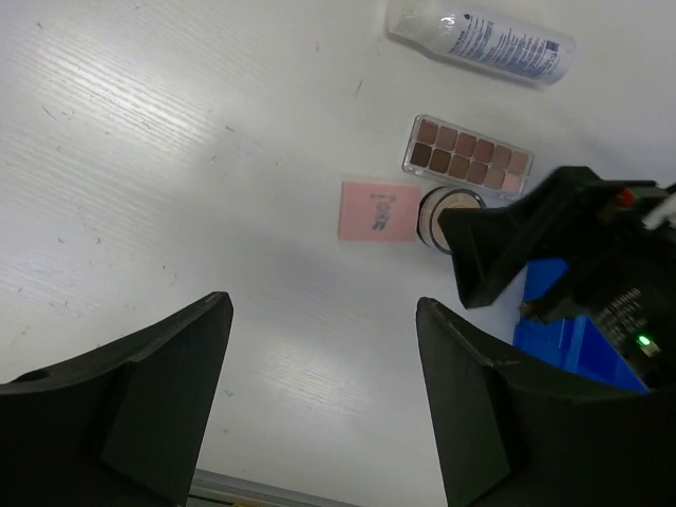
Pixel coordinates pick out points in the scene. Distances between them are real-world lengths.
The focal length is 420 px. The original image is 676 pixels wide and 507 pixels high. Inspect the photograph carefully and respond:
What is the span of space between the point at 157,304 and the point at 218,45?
8.29 inches

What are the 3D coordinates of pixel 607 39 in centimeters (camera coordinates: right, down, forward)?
(26.5, -21.3, 40.2)

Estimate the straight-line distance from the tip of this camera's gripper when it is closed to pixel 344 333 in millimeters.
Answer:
257

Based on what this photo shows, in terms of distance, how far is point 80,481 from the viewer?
68 millimetres

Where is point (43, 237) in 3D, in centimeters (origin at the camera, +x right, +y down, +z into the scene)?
(-22.2, -1.5, 30.9)

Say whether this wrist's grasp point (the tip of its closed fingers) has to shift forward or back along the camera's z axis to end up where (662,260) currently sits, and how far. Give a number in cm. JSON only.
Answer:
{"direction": "forward", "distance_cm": 4.8}

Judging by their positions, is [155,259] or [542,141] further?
[542,141]

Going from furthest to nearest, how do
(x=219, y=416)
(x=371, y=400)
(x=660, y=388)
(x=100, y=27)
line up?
(x=371, y=400) > (x=219, y=416) > (x=100, y=27) > (x=660, y=388)

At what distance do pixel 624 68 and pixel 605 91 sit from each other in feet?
0.098

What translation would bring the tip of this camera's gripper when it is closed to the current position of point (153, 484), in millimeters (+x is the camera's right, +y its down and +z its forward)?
(-34, 33, -59)

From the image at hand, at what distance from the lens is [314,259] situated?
0.373 metres

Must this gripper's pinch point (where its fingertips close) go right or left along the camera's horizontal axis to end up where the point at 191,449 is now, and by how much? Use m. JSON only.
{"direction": "left", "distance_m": 0.034}

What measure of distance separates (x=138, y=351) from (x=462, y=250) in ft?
0.726

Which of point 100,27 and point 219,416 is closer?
point 100,27

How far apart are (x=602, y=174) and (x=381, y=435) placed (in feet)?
1.202

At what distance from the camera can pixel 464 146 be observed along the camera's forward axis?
38.3cm

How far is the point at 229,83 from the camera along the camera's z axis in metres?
0.319

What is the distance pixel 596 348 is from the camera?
1.492 ft

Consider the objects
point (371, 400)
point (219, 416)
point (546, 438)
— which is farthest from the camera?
point (371, 400)

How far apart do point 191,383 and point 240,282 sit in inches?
9.91

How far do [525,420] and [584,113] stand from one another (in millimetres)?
448

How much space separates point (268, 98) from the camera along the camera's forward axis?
0.330 meters

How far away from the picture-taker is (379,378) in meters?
0.424

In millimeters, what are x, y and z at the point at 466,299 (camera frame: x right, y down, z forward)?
(77, 25, 250)

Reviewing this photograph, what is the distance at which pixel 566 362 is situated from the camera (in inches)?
15.21

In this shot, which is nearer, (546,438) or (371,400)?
(546,438)

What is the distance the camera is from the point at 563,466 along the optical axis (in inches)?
2.26
